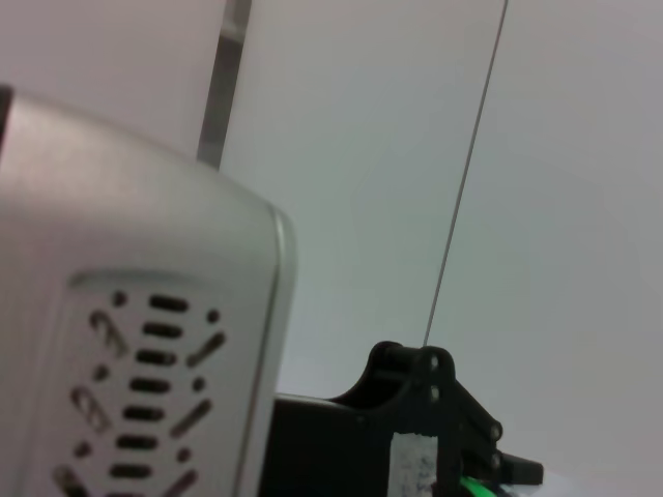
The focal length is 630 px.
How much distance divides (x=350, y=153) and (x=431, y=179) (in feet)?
0.313

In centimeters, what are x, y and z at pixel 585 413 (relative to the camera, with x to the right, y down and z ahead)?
(17.4, 11.5, 44.6)

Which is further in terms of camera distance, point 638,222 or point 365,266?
point 365,266

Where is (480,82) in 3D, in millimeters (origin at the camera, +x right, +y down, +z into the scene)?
(120, -142, 534)

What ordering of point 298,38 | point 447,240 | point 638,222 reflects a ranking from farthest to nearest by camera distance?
point 298,38, point 447,240, point 638,222

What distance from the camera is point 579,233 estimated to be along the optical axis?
463mm

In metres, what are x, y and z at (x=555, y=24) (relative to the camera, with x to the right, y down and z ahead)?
(0.170, -0.177, 0.496)

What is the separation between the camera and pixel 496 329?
497 mm

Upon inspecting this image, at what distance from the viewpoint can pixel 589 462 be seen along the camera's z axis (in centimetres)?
44.0

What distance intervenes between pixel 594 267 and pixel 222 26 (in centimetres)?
46.1

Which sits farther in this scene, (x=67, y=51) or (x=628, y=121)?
(x=67, y=51)

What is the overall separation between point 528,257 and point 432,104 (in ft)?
0.552

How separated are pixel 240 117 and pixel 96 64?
159mm

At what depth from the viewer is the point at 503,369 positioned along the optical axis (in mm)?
489

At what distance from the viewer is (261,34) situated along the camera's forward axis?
69.3 centimetres

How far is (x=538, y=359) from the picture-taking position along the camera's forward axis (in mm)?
472

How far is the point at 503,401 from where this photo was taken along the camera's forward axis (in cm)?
48.6

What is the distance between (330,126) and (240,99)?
138 mm

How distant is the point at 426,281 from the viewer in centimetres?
55.0

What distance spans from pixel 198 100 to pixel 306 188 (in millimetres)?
159

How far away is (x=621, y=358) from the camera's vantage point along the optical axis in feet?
1.427

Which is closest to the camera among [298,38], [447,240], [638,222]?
[638,222]

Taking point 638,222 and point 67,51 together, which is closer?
point 638,222
